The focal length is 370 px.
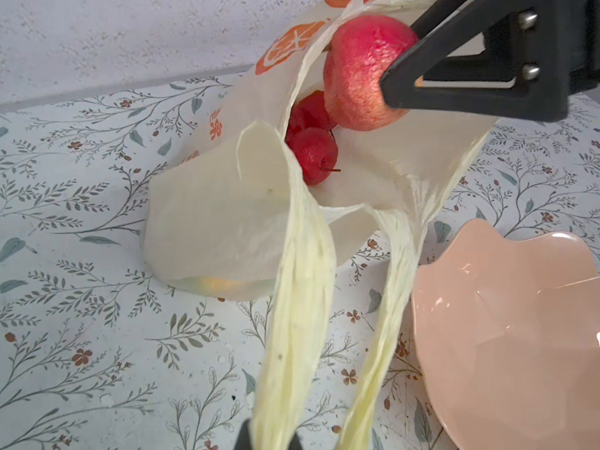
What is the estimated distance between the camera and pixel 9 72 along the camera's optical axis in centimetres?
43.3

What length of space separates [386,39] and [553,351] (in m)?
0.32

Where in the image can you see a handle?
(295, 299)

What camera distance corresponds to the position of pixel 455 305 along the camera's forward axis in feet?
1.17

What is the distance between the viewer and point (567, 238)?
1.198 ft

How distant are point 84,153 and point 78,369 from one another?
23.6 cm

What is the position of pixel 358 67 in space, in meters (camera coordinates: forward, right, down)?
(0.186, 0.028, -0.074)

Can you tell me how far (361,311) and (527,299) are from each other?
0.538 ft

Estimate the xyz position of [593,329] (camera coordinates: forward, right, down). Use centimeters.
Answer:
(36.2, 27.0, 9.1)

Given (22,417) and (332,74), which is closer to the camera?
(332,74)

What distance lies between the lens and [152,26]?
48.6cm

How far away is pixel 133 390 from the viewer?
0.931 feet

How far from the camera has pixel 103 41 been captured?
467 millimetres

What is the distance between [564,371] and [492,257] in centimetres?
10.9

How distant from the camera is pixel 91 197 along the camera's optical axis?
377 millimetres

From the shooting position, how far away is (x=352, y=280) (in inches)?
14.63

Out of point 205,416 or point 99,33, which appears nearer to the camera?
point 205,416

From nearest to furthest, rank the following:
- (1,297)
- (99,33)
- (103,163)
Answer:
(1,297)
(103,163)
(99,33)
